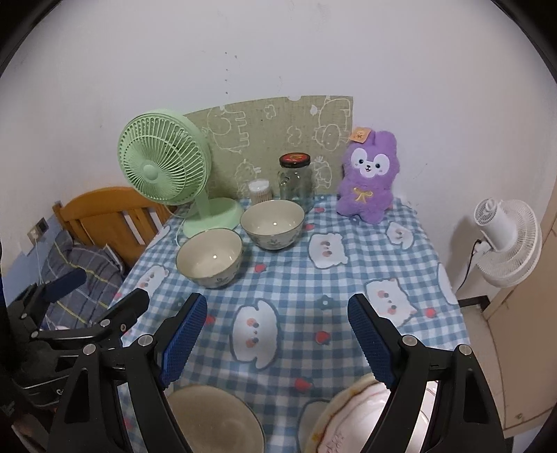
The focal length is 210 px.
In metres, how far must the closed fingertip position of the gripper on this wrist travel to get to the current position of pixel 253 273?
0.28

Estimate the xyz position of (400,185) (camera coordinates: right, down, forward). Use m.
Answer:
(0.354, -0.155, 0.525)

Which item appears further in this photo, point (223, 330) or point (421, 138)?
point (421, 138)

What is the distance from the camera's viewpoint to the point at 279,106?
44.4 centimetres

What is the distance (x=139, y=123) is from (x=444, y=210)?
2.785ft

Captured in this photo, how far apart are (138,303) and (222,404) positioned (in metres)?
0.14

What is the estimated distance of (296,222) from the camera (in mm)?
431

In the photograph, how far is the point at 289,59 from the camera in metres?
0.36

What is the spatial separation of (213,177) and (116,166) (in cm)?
39.1

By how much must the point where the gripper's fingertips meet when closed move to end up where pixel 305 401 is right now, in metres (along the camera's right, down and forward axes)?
(0.036, 0.173, 0.088)

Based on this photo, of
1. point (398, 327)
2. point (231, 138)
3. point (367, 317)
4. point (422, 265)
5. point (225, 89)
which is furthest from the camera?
point (231, 138)

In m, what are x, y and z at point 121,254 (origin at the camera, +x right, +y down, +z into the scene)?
(-0.771, 0.072, 0.860)

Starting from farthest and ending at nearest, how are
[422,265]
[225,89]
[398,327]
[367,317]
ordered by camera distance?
[225,89]
[422,265]
[398,327]
[367,317]

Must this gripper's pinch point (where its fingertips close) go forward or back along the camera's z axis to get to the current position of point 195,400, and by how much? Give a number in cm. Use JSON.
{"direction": "forward", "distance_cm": 4.3}

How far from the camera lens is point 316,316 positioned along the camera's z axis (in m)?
0.32

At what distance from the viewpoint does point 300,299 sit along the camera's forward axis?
1.140 feet

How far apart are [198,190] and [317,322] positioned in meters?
0.33

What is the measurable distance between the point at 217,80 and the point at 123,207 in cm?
57.7

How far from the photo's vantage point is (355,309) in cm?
10.4

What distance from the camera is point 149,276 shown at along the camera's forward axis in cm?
41.5

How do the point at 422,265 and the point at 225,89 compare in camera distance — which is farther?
the point at 225,89

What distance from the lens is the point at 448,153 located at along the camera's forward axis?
0.43 meters

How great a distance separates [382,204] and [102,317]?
0.51 metres

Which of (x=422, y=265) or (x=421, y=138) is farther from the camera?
(x=421, y=138)

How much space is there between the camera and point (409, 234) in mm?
412

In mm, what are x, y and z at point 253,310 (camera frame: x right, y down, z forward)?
(-38, 117, 339)

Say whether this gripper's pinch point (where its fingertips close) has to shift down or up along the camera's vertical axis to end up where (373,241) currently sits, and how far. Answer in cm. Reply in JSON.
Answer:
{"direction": "up", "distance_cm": 3.3}
